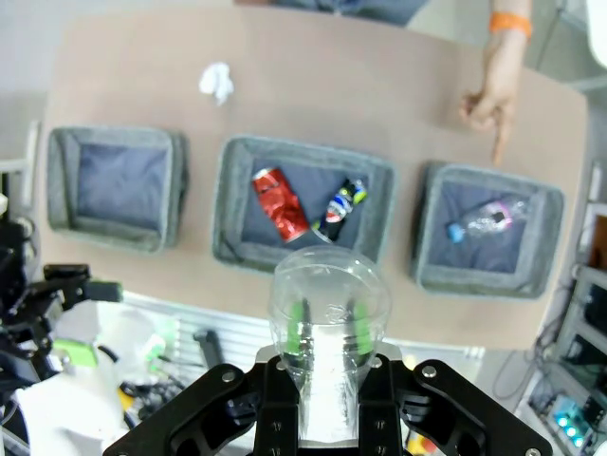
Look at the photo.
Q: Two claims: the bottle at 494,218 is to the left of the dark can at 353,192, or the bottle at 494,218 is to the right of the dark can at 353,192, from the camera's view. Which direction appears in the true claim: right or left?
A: right
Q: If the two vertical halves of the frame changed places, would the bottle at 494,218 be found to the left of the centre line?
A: yes
